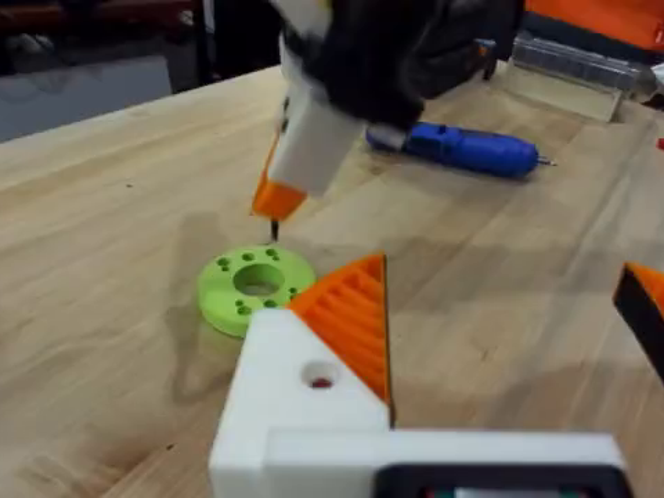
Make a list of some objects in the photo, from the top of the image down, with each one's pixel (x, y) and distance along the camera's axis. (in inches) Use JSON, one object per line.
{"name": "blue electric screwdriver", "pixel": [500, 155], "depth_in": 23.1}
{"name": "green plastic ring", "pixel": [240, 282], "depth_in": 15.7}

